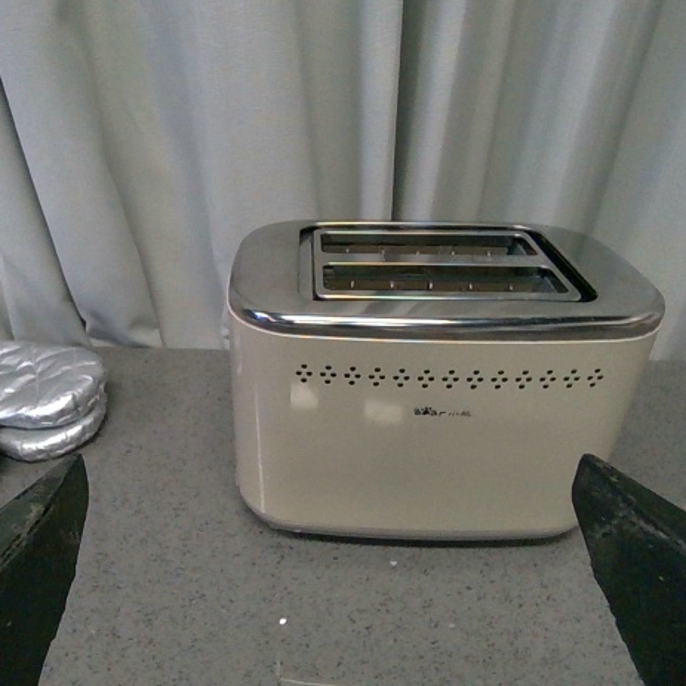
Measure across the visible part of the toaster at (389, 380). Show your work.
Real span ≈ 23.0 cm
Edges: (233, 378), (636, 384)
Apparent span = √((636 − 233)² + (384 − 378)²) = 403 px
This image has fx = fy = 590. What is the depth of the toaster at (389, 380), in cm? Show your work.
Depth = focal length × real span / apparent span = 590 × 23.0 / 403 = 33.7 cm
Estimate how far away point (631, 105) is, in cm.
53.1
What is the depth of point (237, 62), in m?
0.47
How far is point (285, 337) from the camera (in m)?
0.32
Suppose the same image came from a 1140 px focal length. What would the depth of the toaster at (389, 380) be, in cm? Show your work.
Depth = focal length × real span / apparent span = 1140 × 23.0 / 403 = 65.1 cm
